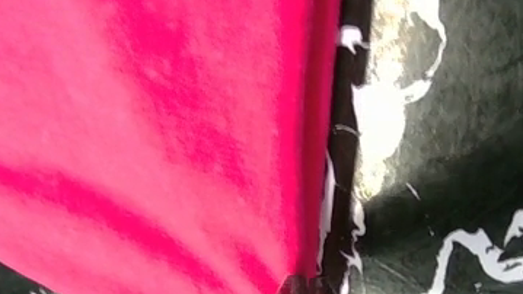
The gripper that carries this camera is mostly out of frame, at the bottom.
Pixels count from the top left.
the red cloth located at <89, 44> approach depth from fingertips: 51 millimetres
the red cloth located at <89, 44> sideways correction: Left 58 millimetres
